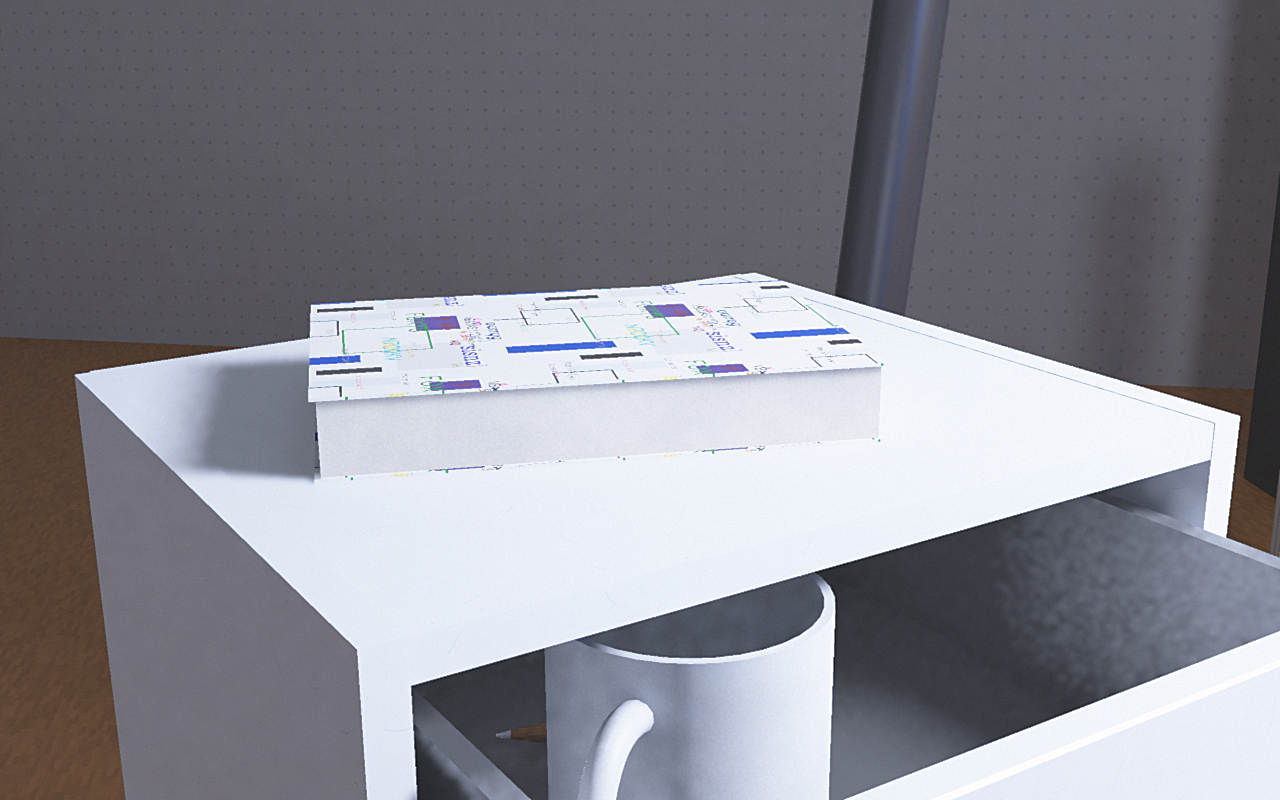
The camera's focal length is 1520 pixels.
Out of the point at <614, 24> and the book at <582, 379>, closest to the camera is the book at <582, 379>.
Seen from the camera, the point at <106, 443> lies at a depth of 55 centimetres.
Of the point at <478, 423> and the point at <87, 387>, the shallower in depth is the point at <478, 423>.
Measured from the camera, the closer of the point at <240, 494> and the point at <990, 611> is the point at <240, 494>.
